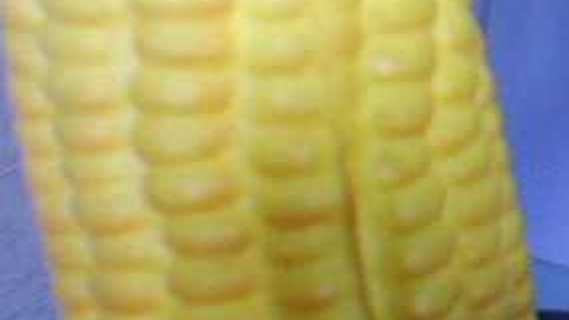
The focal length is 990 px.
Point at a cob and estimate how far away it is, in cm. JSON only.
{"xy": [260, 127], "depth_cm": 8.3}
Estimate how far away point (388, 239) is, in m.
0.088
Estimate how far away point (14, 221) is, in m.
0.441
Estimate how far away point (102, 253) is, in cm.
8.7
